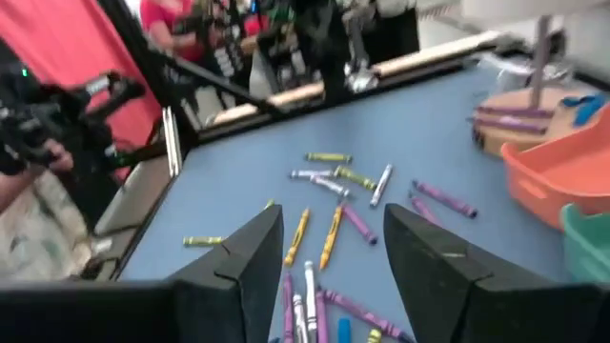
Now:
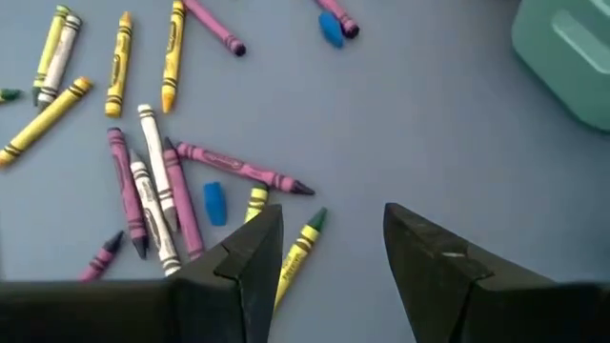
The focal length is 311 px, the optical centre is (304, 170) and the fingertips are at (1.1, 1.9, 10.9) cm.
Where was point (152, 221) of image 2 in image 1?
[301, 334]
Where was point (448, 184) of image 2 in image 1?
out of view
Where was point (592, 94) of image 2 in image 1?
out of view
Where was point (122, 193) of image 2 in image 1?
[285, 313]
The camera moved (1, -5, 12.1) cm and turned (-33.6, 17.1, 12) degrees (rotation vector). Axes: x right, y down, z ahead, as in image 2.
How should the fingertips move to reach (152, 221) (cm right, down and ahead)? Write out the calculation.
Match in image 1: (301, 334)
Lens distortion: small
Without the rotation = (301, 334) rotated by (33.6, -17.1, -12) degrees = (223, 147)
Shift in y = 147 - 221 = -74 px
Pixels from centre = 147 - 170 = -23 px
Depth = (focal length * move down - pixels from centre * move ahead) / shift = (311 * (-5) - (-23) * 12.1) / (-74) = (-1555 - (-278.3)) / (-74) = -1276.7 / (-74) = 17.3 cm
Right of the camera = (x - centre x) * depth / focal length = (152 - 304) * 17.3 / 311 = -8.5 cm
Down from the camera = (y - centre y) * depth / focal length = (221 - 170) * 17.3 / 311 = 2.8 cm
Offset = (right, down, depth) - fingertips = (-8.5, 2.8, 17.3) - (1.1, 1.9, 10.9) = (-9.6, 0.9, 6.4) cm
Between the fingers? no
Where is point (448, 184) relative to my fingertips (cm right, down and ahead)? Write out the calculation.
Match in image 1: out of view, so can't triangulate
Depth ~ 16.3 cm
Right of the camera = (x - centre x) * depth / focal length = (448 - 304) * 16.3 / 311 = 7.5 cm
Down from the camera = (y - centre y) * depth / focal length = (184 - 170) * 16.3 / 311 = 0.7 cm
Offset = (right, down, depth) - fingertips = (7.5, 0.7, 16.3) - (1.1, 1.9, 10.9) = (6.4, -1.2, 5.4) cm
Between the fingers? no
